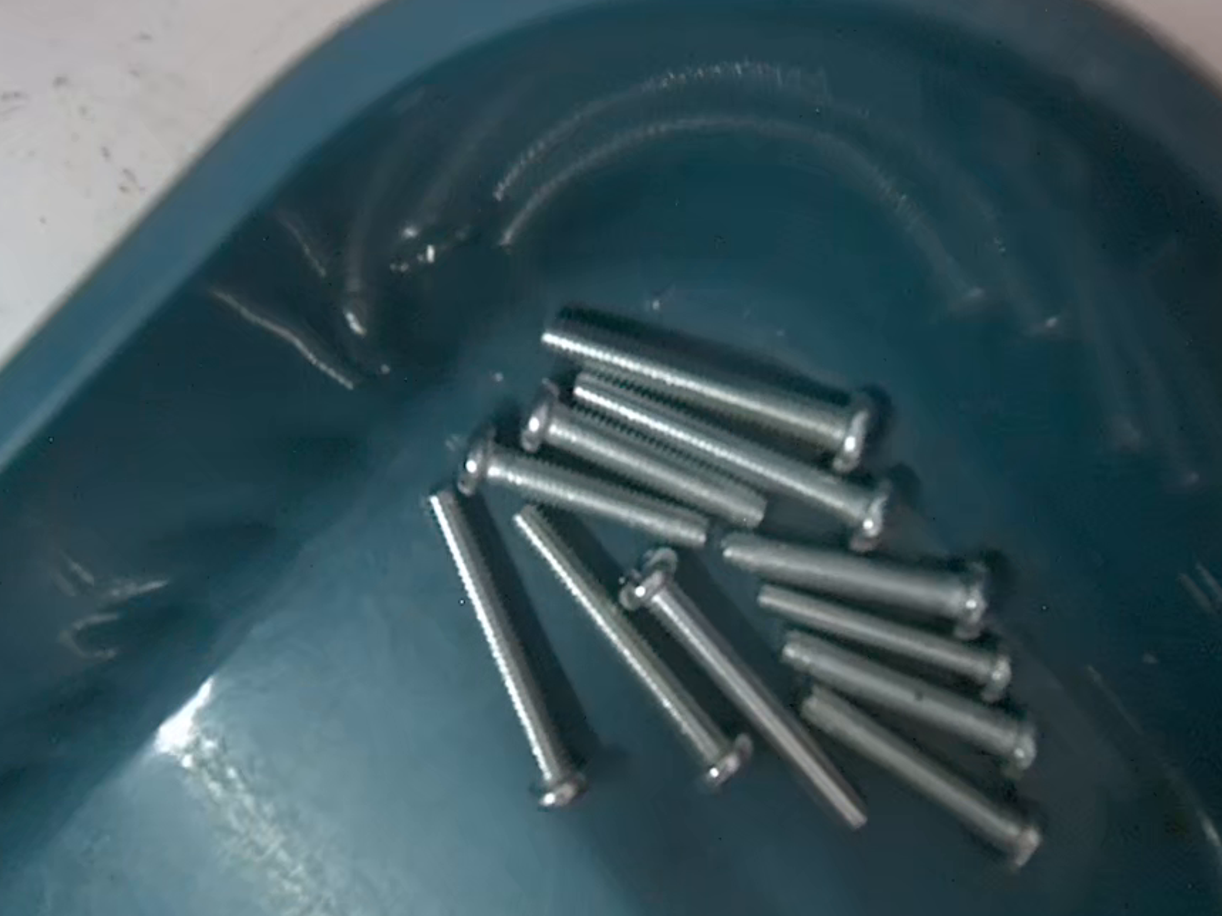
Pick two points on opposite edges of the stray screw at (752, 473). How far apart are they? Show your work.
Real size ≈ 4.2 cm
Opposite edges: (584, 409), (887, 525)
Apparent size = √((887 − 584)² + (525 − 409)²) = 324 px
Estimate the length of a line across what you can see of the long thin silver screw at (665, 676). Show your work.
Real size ≈ 4.3 cm
Opposite edges: (542, 509), (736, 772)
Apparent size = √((736 − 542)² + (772 − 509)²) = 327 px
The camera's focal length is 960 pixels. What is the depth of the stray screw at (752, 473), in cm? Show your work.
Depth = focal length × real size ÷ apparent size = 960 × 4.2 ÷ 324 = 12.4 cm
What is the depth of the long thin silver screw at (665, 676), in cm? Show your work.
Depth = focal length × real size ÷ apparent size = 960 × 4.3 ÷ 327 = 12.6 cm
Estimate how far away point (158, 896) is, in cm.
13.9
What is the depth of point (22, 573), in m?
0.094
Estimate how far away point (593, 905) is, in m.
0.135
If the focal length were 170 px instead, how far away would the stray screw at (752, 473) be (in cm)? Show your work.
Depth = focal length × real size ÷ apparent size = 170 × 4.2 ÷ 324 = 2.2 cm
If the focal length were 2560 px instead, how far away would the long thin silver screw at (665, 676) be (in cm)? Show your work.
Depth = focal length × real size ÷ apparent size = 2560 × 4.3 ÷ 327 = 33.7 cm
